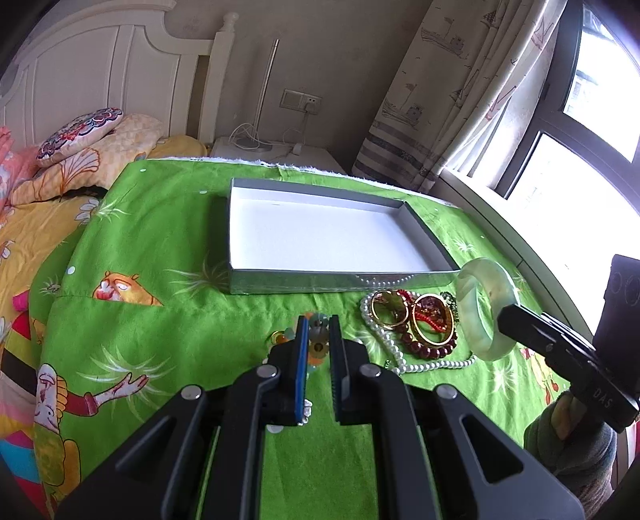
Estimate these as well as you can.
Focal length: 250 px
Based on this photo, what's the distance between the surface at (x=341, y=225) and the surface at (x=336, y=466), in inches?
11.4
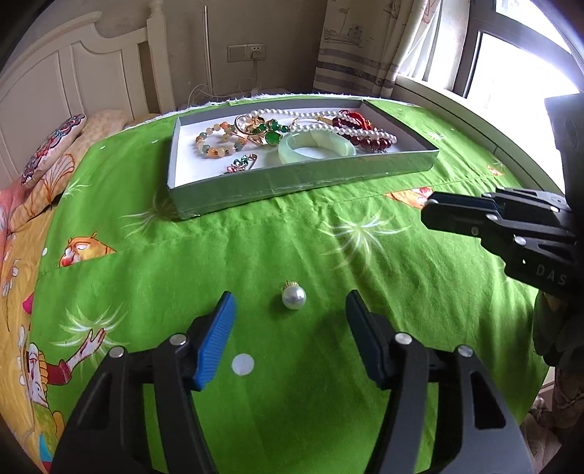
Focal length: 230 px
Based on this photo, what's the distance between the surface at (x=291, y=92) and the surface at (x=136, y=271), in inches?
40.6
